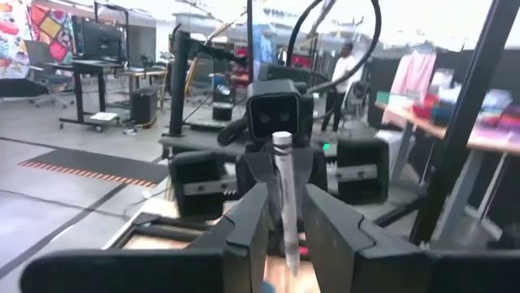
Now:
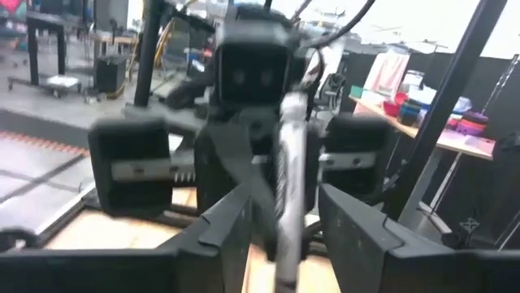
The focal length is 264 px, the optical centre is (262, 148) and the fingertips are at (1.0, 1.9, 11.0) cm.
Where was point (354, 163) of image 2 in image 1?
[359, 175]
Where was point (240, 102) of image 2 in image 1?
[266, 136]
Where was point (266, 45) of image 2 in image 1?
[281, 95]
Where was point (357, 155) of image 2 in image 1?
[360, 169]
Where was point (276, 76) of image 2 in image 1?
[291, 113]
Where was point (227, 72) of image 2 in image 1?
[256, 117]
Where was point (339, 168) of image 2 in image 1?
[348, 180]
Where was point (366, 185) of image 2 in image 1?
[376, 193]
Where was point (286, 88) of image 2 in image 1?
[300, 120]
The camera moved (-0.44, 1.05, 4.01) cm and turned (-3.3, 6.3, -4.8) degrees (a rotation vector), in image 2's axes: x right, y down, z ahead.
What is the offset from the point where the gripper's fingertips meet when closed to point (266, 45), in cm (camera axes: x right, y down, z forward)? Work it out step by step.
In image 1: (281, 95)
Lens distortion: small
Without the rotation = (281, 95) rotated by (3.3, -6.3, 4.8) degrees = (257, 80)
Disparity in y = 80 - 45 = 35 px
Pixels from centre = 80 - 148 = -68 px
Depth = (focal length · move down - pixels from centre · move ahead) / disparity = (264 · 1.05 - (-68) · 4.01) / 35 = (277.2 - (-272.68)) / 35 = 549.88 / 35 = 15.7 cm
Right of the camera = (x - centre x) · depth / focal length = (266 - 262) · 15.7 / 264 = 0.2 cm
Down from the camera = (y - centre y) · depth / focal length = (45 - 148) · 15.7 / 264 = -6.1 cm
Offset = (right, down, depth) - fingertips = (0.2, -6.1, 15.7) - (1.0, 1.9, 11.0) = (-0.8, -8.0, 4.7) cm
Between the fingers? no
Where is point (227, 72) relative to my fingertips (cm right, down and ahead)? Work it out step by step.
In image 1: (256, 117)
Lens distortion: small
Without the rotation = (256, 117) rotated by (3.3, -6.3, 4.8) degrees = (230, 100)
Disparity in y = 100 - 72 = 28 px
Pixels from centre = 100 - 148 = -48 px
Depth = (focal length · move down - pixels from centre · move ahead) / disparity = (264 · 1.05 - (-48) · 4.01) / 28 = (277.2 - (-192.48)) / 28 = 469.68 / 28 = 16.8 cm
Right of the camera = (x - centre x) · depth / focal length = (227 - 262) · 16.8 / 264 = -2.2 cm
Down from the camera = (y - centre y) · depth / focal length = (72 - 148) · 16.8 / 264 = -4.8 cm
Offset = (right, down, depth) - fingertips = (-2.2, -4.8, 16.8) - (1.0, 1.9, 11.0) = (-3.2, -6.7, 5.8) cm
Between the fingers? no
